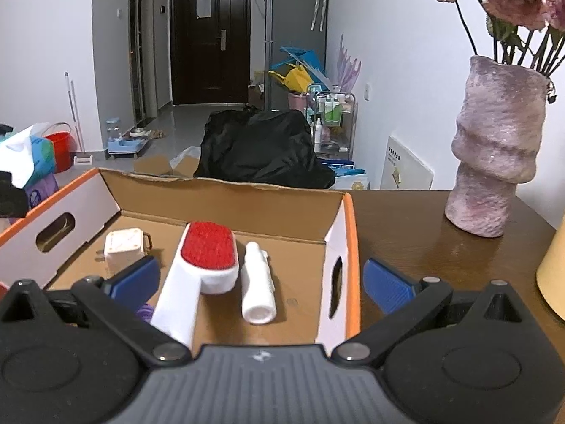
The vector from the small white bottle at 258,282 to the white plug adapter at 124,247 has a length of 140 mm.
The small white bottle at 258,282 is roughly 28 mm across.
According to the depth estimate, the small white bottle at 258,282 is 264 mm from the camera.
